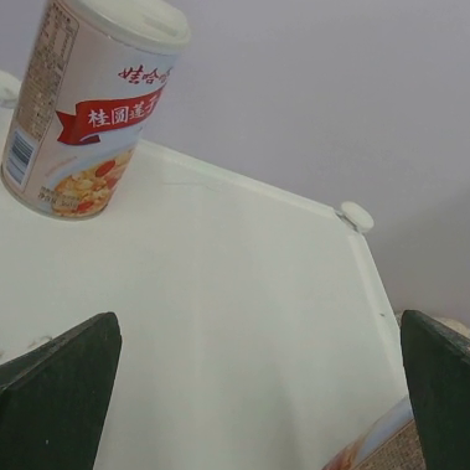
**If the ribbed white plastic lid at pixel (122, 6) had to be moved to sit on the centre marker, should it go right or left?**
Right

**Swinging the camera left or right: which one points it more at the ribbed white plastic lid?**
Left

